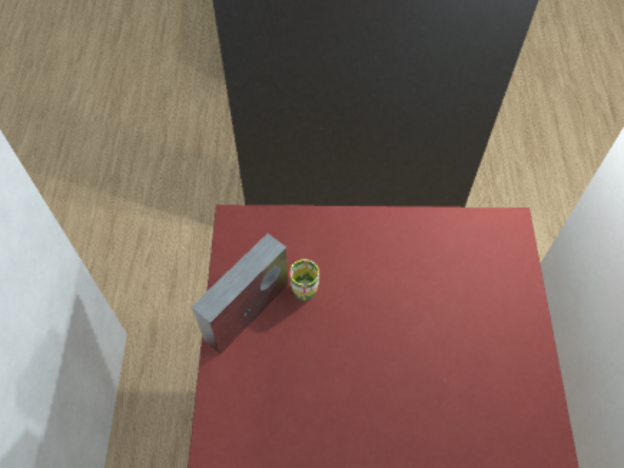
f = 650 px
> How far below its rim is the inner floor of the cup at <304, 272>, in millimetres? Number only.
63
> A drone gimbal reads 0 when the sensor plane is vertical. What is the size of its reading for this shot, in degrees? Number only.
58
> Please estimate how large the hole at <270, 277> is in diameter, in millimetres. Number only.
50
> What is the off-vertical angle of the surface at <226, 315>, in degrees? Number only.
1
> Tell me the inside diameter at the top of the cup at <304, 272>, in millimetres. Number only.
46
